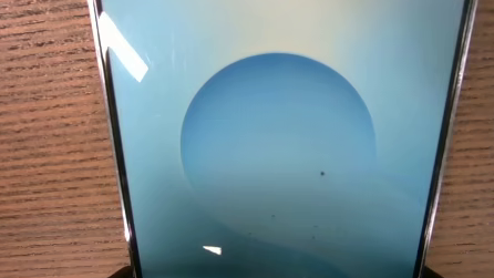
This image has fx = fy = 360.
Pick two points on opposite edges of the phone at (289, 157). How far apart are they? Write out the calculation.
Actual size: about 7.2 cm
Opposite edges: (115, 157), (443, 157)
Apparent size = 443 - 115 = 328 px
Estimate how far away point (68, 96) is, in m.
0.08
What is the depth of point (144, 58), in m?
0.07
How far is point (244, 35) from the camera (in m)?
0.07
